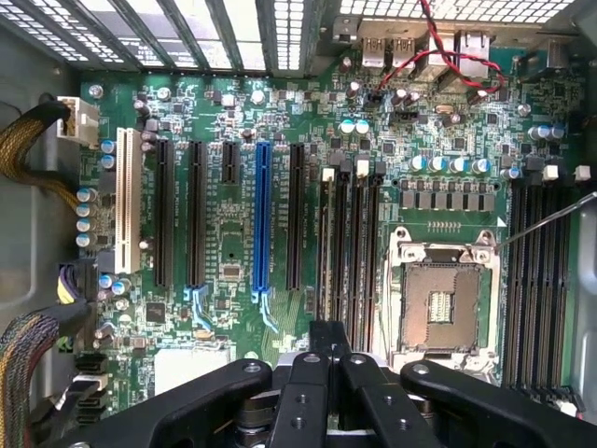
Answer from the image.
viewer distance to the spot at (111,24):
172 millimeters
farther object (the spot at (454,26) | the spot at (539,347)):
the spot at (539,347)
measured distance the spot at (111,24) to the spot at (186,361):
190 millimeters
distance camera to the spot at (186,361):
229 millimeters
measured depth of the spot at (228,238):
233 millimeters
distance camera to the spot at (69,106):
201 millimeters
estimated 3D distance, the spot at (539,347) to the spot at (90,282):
286 millimeters
